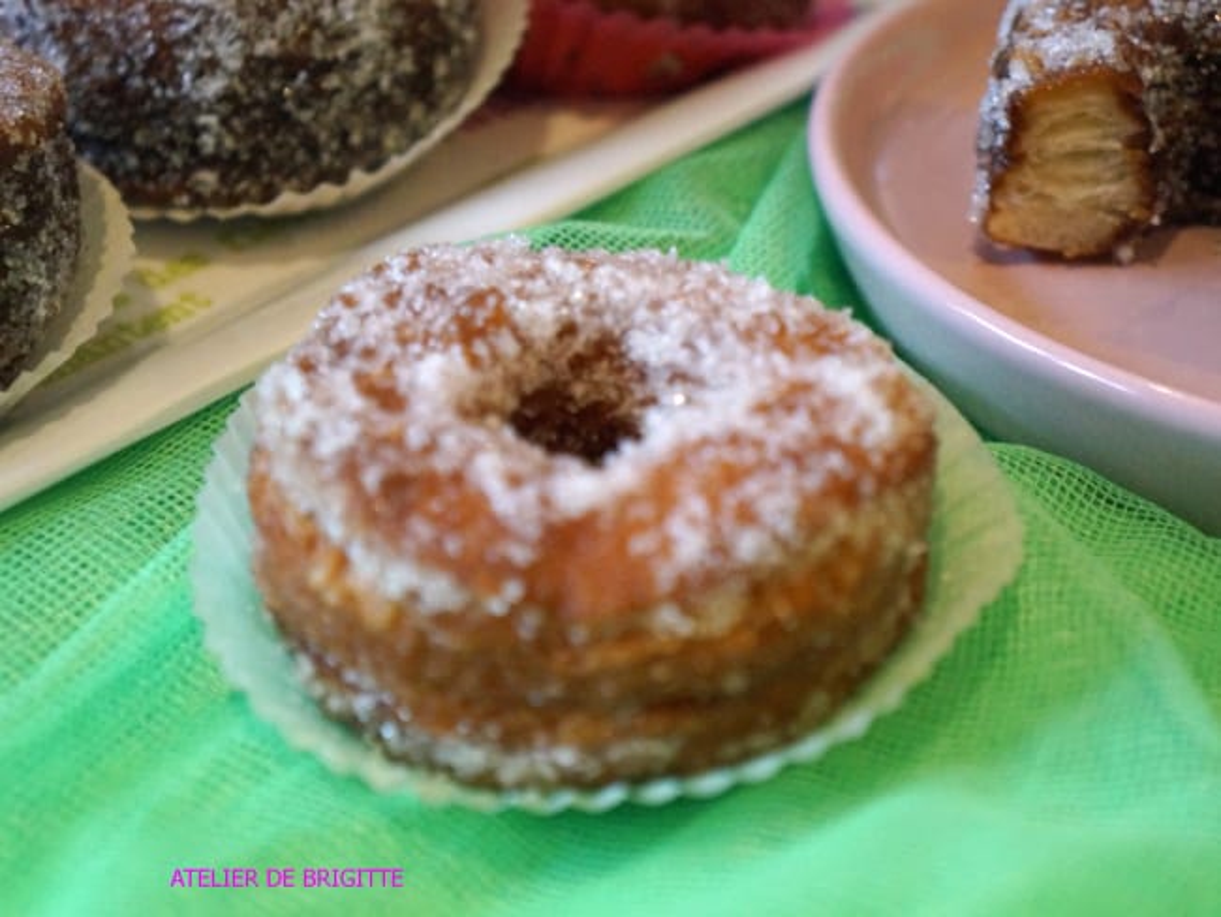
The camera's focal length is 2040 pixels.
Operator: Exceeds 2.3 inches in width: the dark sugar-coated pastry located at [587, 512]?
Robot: yes
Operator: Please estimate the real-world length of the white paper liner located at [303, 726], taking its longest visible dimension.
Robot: roughly 4.0 inches
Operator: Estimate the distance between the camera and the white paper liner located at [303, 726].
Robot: roughly 9.7 inches
